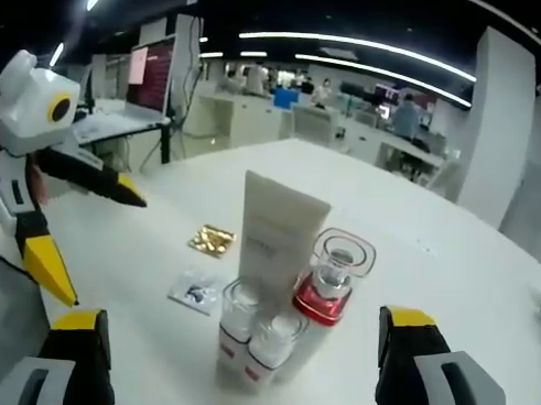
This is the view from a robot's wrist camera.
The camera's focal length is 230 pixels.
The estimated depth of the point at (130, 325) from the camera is 8.1 in.
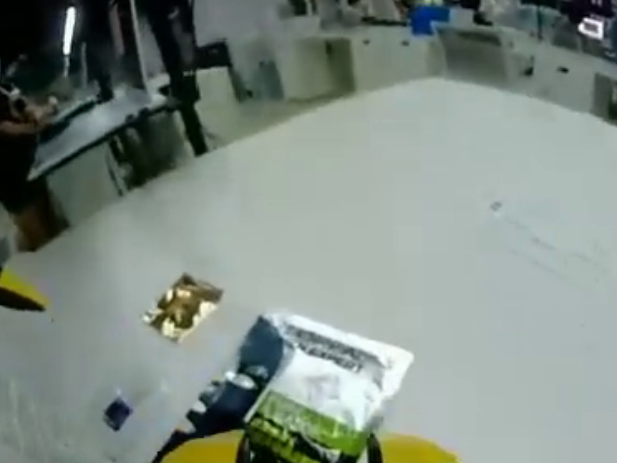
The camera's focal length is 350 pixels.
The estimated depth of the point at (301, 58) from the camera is 128.7 in.
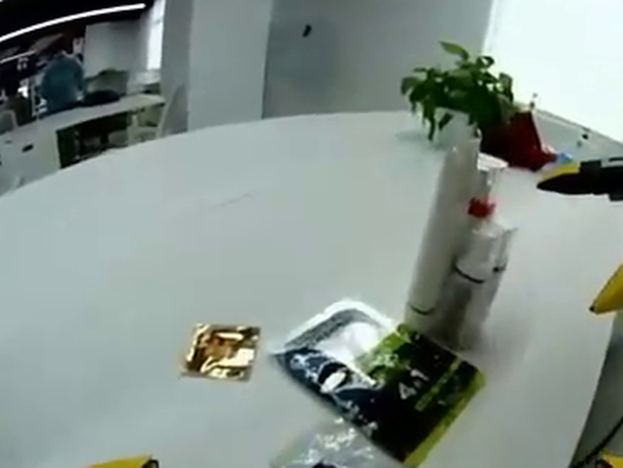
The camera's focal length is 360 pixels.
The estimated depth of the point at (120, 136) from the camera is 107.1 in.
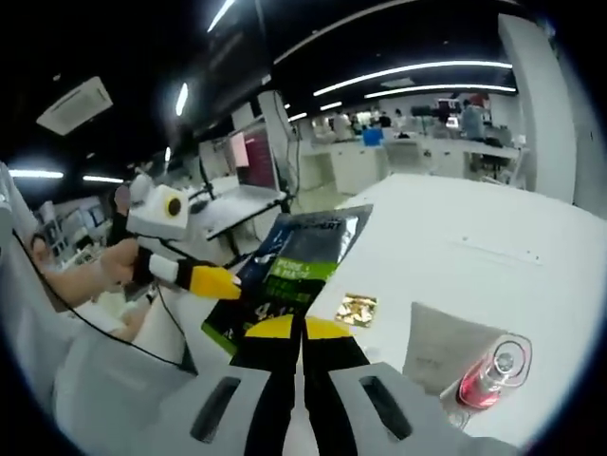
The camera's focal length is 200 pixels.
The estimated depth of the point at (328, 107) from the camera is 174.4 in.
